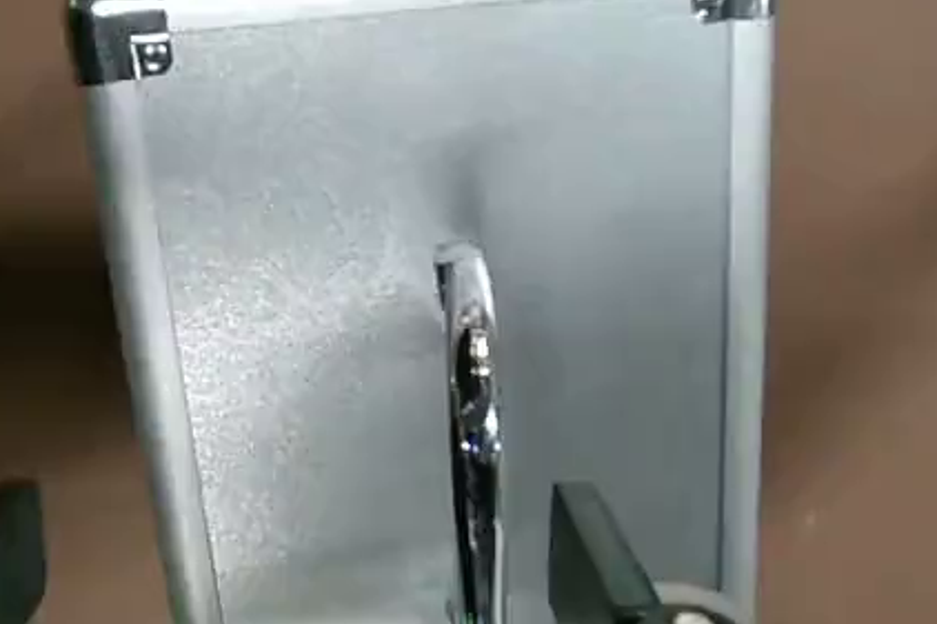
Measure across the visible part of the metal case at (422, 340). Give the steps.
Real size ≈ 15.3 cm
Endpoints: (129, 366), (762, 312)
Apparent size = √((762 - 129)² + (366 - 312)²) = 635 px
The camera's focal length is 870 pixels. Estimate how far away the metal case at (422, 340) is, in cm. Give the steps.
Depth = focal length · real size / apparent size = 870 · 15.3 / 635 = 21.0 cm
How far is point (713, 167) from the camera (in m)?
0.20
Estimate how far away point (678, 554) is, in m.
0.23
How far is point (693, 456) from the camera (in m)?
0.22
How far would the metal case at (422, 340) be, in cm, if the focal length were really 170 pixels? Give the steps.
Depth = focal length · real size / apparent size = 170 · 15.3 / 635 = 4.1 cm
